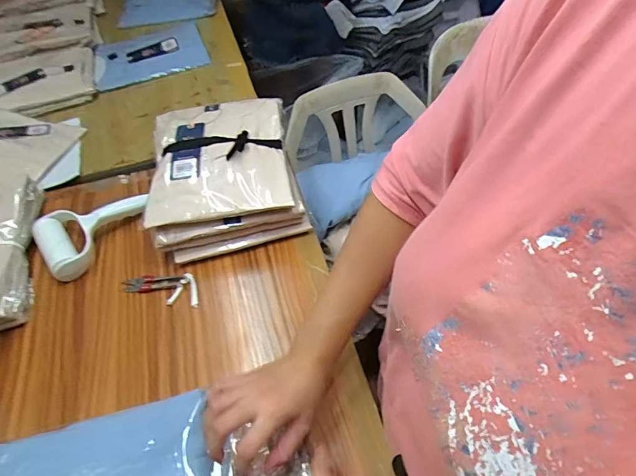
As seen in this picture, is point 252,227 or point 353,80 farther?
point 353,80

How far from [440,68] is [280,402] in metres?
1.103

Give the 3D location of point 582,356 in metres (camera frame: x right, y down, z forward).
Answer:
(0.111, 0.050, 0.170)

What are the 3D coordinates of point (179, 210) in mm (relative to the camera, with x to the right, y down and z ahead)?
(-190, -38, 555)

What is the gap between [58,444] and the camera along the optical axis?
0.435 meters

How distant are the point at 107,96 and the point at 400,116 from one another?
1.365 metres

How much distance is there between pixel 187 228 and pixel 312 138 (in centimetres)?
107.1

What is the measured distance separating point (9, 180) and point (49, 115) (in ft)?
0.808

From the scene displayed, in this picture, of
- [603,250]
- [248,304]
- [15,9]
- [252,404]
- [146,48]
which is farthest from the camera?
[15,9]

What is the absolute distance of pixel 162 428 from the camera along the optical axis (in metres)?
0.432

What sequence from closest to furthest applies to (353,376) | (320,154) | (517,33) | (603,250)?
1. (603,250)
2. (517,33)
3. (353,376)
4. (320,154)

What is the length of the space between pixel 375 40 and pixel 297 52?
1.075 ft

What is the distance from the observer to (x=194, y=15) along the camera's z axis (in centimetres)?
110.2

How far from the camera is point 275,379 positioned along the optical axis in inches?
15.19

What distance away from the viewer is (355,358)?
0.503 meters

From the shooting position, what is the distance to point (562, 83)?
184 millimetres

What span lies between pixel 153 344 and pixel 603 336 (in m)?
0.553

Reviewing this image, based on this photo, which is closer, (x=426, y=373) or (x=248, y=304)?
(x=426, y=373)

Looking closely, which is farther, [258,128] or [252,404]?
[258,128]

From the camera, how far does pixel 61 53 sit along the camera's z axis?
94.7cm

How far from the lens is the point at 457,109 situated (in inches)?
11.20

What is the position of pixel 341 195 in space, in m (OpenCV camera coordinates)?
(0.050, -0.092, 0.868)

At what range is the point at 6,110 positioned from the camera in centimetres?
82.5
